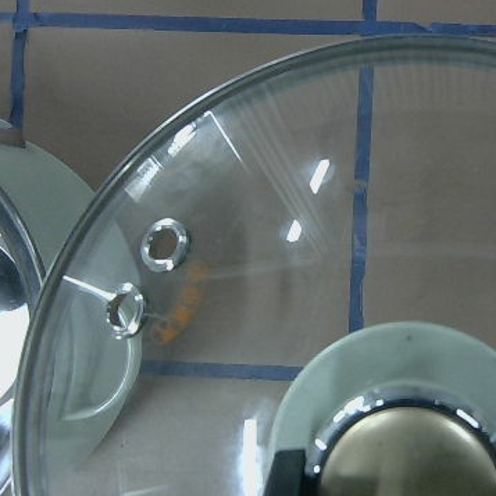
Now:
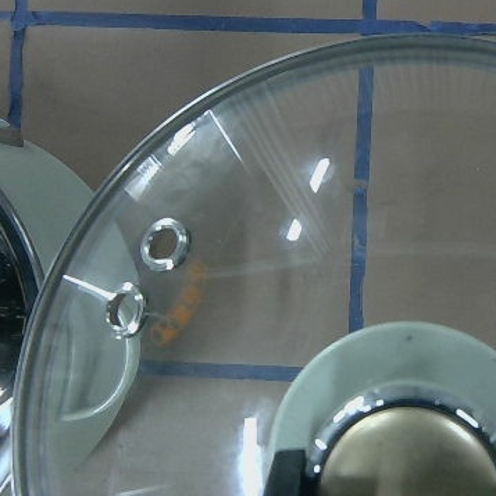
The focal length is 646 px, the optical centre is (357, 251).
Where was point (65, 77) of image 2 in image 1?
[67, 78]
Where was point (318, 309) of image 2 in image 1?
[319, 309]
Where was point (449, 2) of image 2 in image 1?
[449, 3]
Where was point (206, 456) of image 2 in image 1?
[206, 456]
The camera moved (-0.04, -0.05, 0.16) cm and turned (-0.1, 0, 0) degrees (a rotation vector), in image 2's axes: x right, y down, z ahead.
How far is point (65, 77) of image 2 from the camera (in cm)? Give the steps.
In image 1: (67, 78)
Lens distortion: small
Without the rotation = (67, 78) rotated by (0.1, 0, 0) degrees = (67, 77)
Parallax in x = 67 - 65 = 2 px, too small to triangulate
Depth by eye ≈ 44.2 cm
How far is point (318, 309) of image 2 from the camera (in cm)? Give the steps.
In image 1: (319, 309)
Lens distortion: small
Without the rotation = (319, 309) rotated by (0.1, 0, 0) degrees = (319, 308)
Parallax in x = 319 - 318 = 1 px, too small to triangulate
Depth by eye ≈ 44.0 cm
